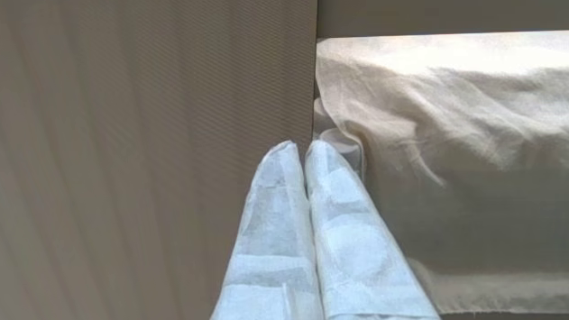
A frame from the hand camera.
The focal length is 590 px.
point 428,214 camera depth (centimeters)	79
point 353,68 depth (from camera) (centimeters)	81
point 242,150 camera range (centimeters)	57
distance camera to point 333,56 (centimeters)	82
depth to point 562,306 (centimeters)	79
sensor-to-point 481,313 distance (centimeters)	79
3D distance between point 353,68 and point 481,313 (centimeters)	37
